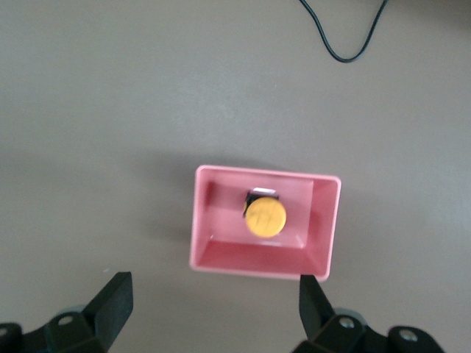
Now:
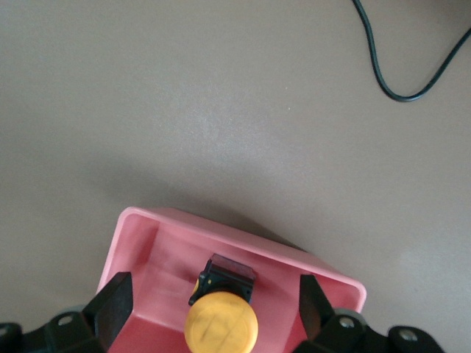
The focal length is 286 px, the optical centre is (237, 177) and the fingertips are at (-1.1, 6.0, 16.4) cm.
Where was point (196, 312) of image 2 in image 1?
[251, 211]
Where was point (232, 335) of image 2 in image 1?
[272, 218]
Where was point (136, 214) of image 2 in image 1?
[205, 168]
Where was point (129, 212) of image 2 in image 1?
[201, 168]
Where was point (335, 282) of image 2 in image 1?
[324, 182]
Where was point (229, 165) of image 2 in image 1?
[246, 132]
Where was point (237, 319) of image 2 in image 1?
[273, 209]
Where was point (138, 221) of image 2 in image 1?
[206, 174]
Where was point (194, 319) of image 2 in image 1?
[250, 214]
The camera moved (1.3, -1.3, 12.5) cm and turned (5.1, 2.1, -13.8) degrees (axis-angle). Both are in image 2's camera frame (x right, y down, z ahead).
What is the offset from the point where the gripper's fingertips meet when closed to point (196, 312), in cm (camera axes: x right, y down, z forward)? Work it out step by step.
In image 1: (251, 211)
Lens distortion: small
Without the rotation = (251, 211) rotated by (-5.1, -2.1, 13.8) degrees = (229, 238)
Parallax in y = 238 - 312 = -74 px
Pixels from centre = 238 - 177 = 61 px
Depth = (focal length · move down - pixels from centre · move ahead) / parallax = (286 · (-1.3) - 61 · 12.5) / (-74) = (-371.8 - 762.5) / (-74) = -1134.3 / (-74) = 15.3 cm
Right of the camera = (x - centre x) · depth / focal length = (196 - 237) · 15.3 / 286 = -2.2 cm
Down from the camera = (y - centre y) · depth / focal length = (312 - 177) · 15.3 / 286 = 7.2 cm
From the fingertips = (right, down, depth) - fingertips = (-2.2, 7.2, 15.3) - (-1.1, 6.0, 16.4) = (-1.1, 1.2, -1.1) cm
Is that point where the fingertips would close? maybe
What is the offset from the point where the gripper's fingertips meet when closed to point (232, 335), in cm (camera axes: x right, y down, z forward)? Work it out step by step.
In image 1: (272, 218)
Lens distortion: small
Without the rotation = (272, 218) rotated by (-5.1, -2.1, 13.8) degrees = (248, 250)
Parallax in y = 250 - 335 = -85 px
Pixels from centre = 250 - 177 = 73 px
Depth = (focal length · move down - pixels from centre · move ahead) / parallax = (286 · (-1.3) - 73 · 12.5) / (-85) = (-371.8 - 912.5) / (-85) = -1284.3 / (-85) = 15.1 cm
Right of the camera = (x - centre x) · depth / focal length = (232 - 237) · 15.1 / 286 = -0.3 cm
Down from the camera = (y - centre y) · depth / focal length = (335 - 177) · 15.1 / 286 = 8.3 cm
From the fingertips = (right, down, depth) - fingertips = (-0.3, 8.3, 15.1) - (-1.1, 6.0, 16.4) = (0.8, 2.3, -1.3) cm
Is that point where the fingertips would close? no
